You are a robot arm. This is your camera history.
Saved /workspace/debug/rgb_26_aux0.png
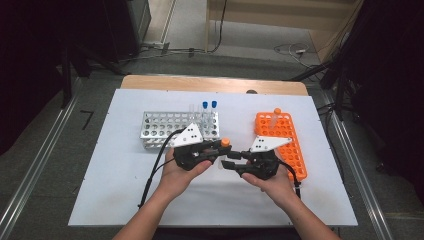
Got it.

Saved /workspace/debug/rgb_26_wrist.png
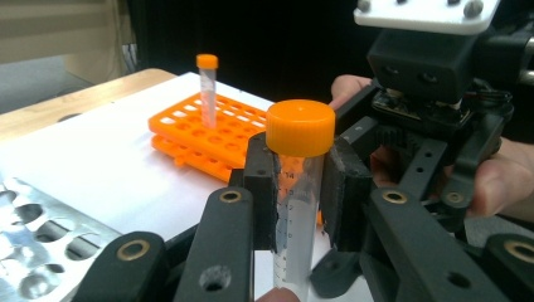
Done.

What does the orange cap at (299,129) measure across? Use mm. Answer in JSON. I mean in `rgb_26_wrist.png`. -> {"answer_mm": 21}
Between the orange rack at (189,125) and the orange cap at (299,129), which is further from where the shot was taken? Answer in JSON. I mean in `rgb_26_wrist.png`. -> {"answer": "orange rack"}
